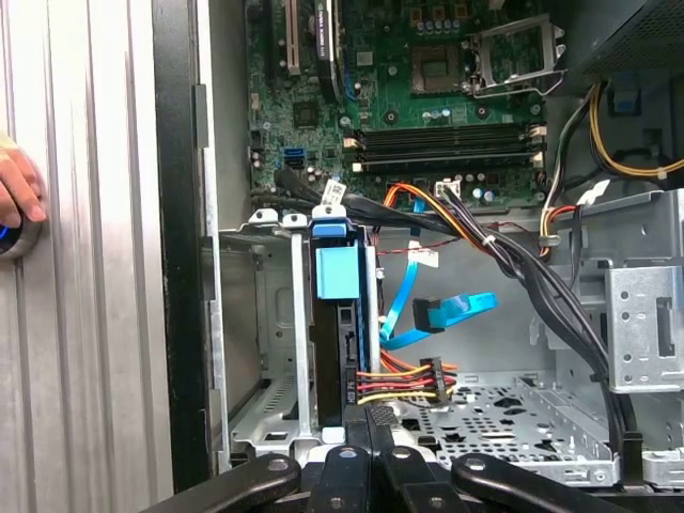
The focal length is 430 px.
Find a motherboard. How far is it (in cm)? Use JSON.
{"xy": [376, 93], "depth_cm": 35.5}
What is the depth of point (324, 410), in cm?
22.1
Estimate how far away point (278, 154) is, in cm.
36.0
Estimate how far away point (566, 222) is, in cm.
31.2
